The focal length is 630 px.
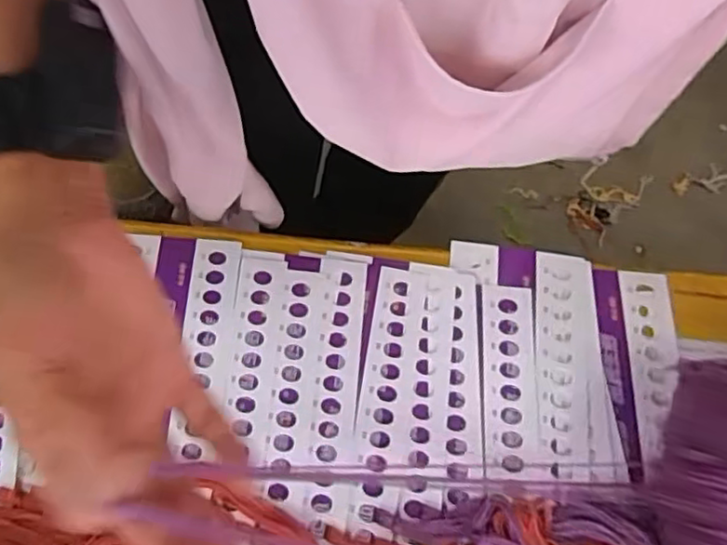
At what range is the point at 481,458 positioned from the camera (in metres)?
0.395

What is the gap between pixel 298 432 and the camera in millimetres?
387

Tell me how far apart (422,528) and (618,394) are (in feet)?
0.476

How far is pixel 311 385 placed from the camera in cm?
39.6

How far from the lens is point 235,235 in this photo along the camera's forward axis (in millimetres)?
419

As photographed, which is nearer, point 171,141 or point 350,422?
point 171,141

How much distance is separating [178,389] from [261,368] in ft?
0.360

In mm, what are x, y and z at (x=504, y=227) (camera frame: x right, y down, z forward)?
(241, -86, 1168)

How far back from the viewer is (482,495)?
1.267 ft

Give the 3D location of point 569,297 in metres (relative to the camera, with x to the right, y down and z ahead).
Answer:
(0.128, 0.013, 0.431)

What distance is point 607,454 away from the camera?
0.403 m

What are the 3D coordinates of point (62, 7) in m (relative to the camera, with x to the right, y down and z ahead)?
(-0.128, -0.113, 0.246)

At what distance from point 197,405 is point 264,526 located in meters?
0.113

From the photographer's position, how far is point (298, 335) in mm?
404

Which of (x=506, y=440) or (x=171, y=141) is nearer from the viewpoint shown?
(x=171, y=141)

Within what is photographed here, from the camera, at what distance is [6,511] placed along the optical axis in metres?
0.349

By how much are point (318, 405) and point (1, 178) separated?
22.4 cm

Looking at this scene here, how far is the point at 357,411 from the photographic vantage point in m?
0.395

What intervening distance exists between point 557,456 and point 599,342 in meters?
0.077

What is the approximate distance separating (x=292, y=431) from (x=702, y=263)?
123.8 centimetres
